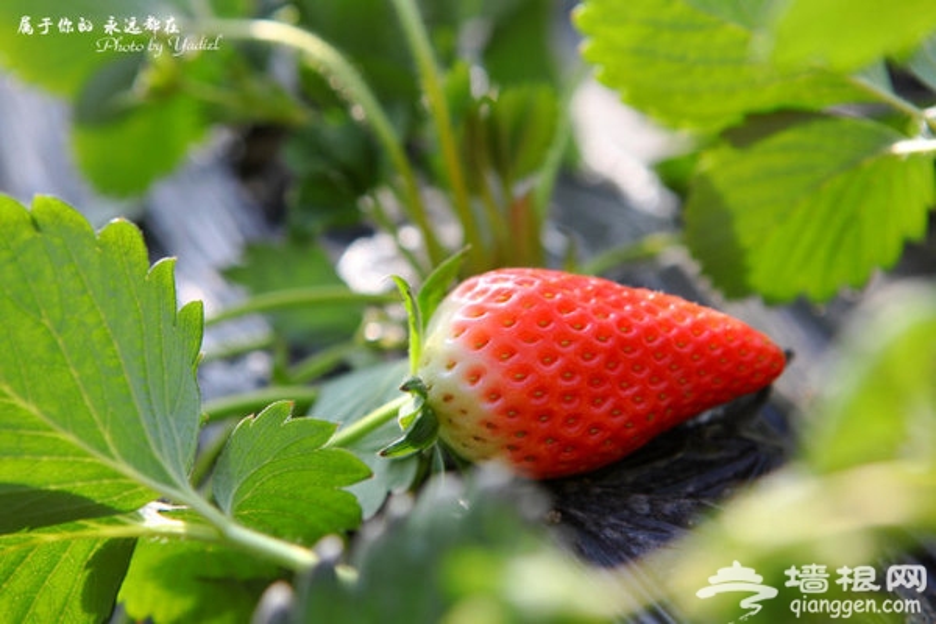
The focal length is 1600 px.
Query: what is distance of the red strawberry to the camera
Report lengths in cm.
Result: Depth: 20.6 cm.
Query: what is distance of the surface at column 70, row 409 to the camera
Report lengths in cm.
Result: Depth: 19.2 cm.
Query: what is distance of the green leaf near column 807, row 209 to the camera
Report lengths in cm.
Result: Depth: 24.0 cm.
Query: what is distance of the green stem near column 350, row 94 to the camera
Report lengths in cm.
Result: Depth: 27.9 cm.
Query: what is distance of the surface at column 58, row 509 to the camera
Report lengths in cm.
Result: Depth: 19.2 cm.
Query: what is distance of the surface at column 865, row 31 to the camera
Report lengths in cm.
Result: Depth: 15.4 cm.
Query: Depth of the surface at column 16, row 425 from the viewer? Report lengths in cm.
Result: It's 19.1 cm away.
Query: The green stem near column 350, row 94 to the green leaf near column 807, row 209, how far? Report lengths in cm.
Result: Close to 8.5 cm.
